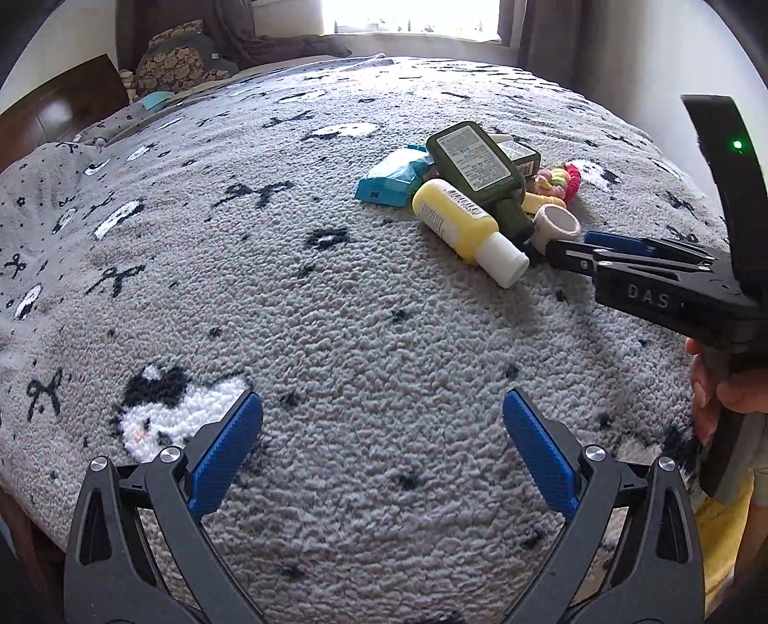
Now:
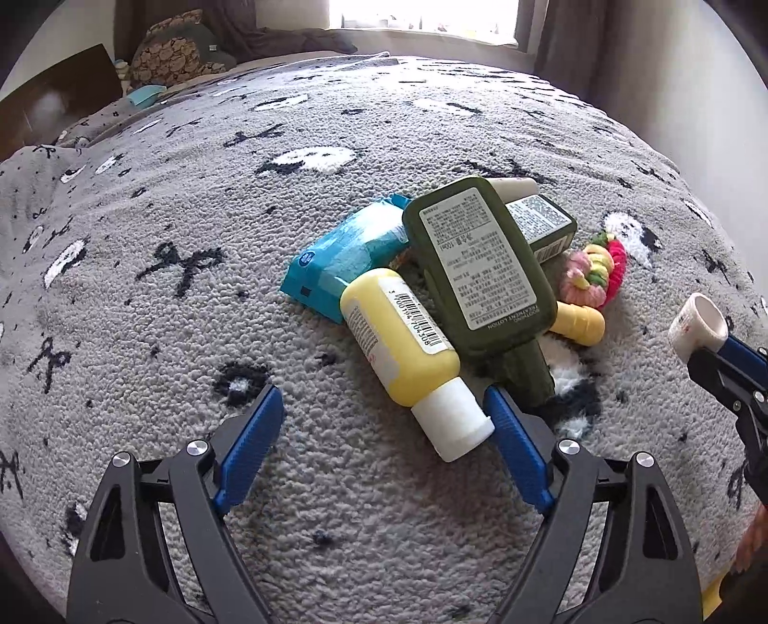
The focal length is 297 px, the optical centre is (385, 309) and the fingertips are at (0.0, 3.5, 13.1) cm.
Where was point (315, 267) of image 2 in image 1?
[379, 178]
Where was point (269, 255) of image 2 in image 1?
[331, 179]
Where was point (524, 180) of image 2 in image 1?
[504, 135]
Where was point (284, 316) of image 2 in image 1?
[352, 205]
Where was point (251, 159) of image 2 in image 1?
[292, 133]
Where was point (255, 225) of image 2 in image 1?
[313, 167]
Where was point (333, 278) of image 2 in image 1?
[395, 180]
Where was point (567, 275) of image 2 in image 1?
[535, 180]
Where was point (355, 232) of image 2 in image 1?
[397, 160]
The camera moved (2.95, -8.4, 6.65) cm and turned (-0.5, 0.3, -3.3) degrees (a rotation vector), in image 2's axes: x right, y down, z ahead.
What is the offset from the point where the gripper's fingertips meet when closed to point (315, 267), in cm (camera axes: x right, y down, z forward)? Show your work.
Same point in image 1: (379, 178)
Lens distortion: too large to triangulate
Depth: about 13.9 cm
Right of the camera = (x - centre x) * depth / focal length = (315 - 385) * 13.9 / 297 = -3.3 cm
Down from the camera = (y - centre y) * depth / focal length = (267 - 309) * 13.9 / 297 = -2.0 cm
Offset = (right, down, depth) - fingertips = (-3.3, -2.0, 13.9) - (0.0, 3.5, 13.1) = (-3.3, -5.5, 0.8) cm
If I closed now, would that point be between the fingertips? no
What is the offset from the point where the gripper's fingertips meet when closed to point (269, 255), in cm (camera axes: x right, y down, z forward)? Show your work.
Same point in image 1: (331, 179)
Lens distortion: too large to triangulate
Depth: about 16.9 cm
Right of the camera: about -7.0 cm
Down from the camera: about -3.3 cm
Offset = (right, down, depth) - fingertips = (-7.0, -3.3, 16.9) - (0.0, 3.5, 13.1) = (-7.0, -6.8, 3.8) cm
If I closed now, would that point be between the fingertips? no
